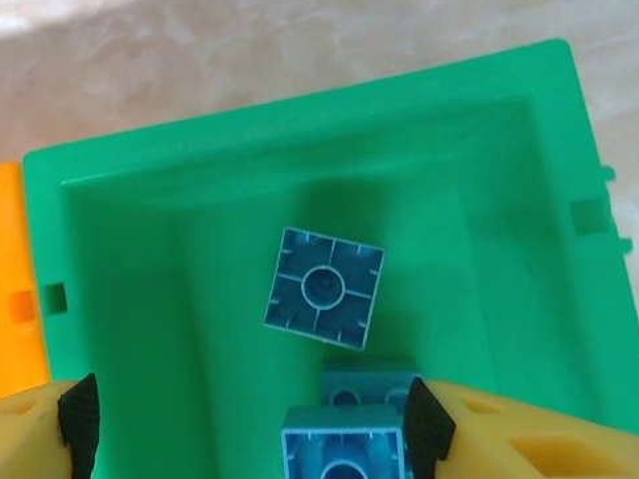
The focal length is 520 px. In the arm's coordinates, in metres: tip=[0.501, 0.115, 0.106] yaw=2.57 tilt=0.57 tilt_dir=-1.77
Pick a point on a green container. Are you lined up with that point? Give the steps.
Green container: pixel (128, 284)
Where the gripper would land: (298, 341)
Offset right in the picture ≈ -0.043 m
Offset up in the picture ≈ 0.019 m
Picture right, in the arm's axes = (cos(yaw), sin(yaw)) = (cos(2.57), sin(2.57)) = (-0.841, 0.541)
Picture up, in the arm's axes = (-sin(yaw), cos(yaw)) = (-0.541, -0.841)
Move = offset right × picture right + offset up × picture up = -0.043 × (-0.841, 0.541) + 0.019 × (-0.541, -0.841) = (0.026, -0.039) m
Goal = tip + move = (0.501, 0.115) + (0.026, -0.039) = (0.527, 0.076) m
Distance to move = √(0.026² + (-0.039)²) = 0.047 m
Lined up (within 0.02 m)? 0.047 ≥ 0.02, so no
